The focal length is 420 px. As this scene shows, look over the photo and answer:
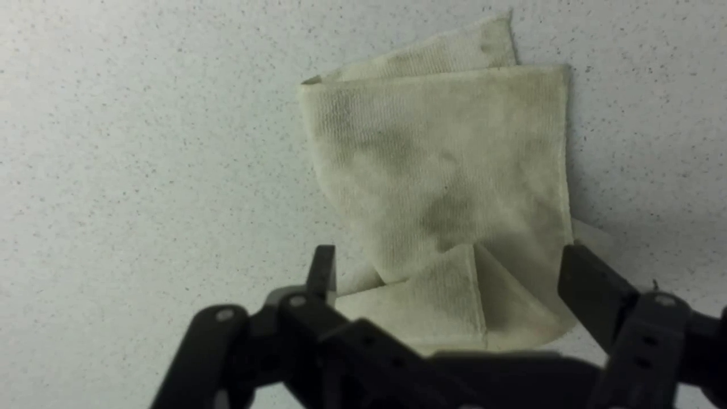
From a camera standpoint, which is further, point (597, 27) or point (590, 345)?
point (590, 345)

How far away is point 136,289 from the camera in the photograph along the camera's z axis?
0.32 metres

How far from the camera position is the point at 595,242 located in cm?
27.6

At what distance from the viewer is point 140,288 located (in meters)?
0.32

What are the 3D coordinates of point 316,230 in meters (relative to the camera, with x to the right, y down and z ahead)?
(-0.034, 0.017, 0.292)

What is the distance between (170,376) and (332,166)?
193 mm

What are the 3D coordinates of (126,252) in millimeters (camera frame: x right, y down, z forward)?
(-177, 35, 310)

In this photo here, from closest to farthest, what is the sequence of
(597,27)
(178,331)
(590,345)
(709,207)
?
(597,27)
(709,207)
(590,345)
(178,331)

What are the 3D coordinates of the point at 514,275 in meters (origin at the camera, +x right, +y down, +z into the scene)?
(0.103, 0.048, 0.287)

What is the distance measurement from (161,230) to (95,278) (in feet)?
0.24

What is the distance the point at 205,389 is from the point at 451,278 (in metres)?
0.17

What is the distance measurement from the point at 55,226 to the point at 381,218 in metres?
0.24

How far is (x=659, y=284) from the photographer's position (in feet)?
0.94

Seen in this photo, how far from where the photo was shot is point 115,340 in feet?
1.12

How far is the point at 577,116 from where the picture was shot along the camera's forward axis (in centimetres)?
25.0

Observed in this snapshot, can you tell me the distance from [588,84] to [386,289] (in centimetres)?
16.9

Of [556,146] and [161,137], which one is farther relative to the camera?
[161,137]

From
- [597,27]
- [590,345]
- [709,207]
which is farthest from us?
[590,345]

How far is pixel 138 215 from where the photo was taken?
0.980 feet

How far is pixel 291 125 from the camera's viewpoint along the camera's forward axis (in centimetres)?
26.7

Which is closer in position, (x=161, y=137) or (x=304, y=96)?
(x=304, y=96)

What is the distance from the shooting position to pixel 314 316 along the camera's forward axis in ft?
0.36

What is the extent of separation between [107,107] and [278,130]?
0.372ft
